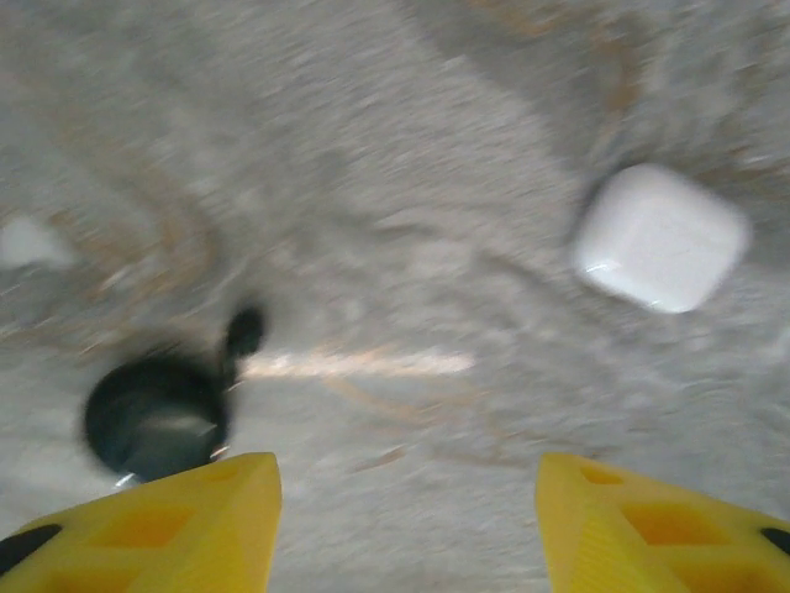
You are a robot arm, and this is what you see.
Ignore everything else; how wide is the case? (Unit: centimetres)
approx. 5.9 centimeters
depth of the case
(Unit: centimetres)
approx. 16.9 centimeters
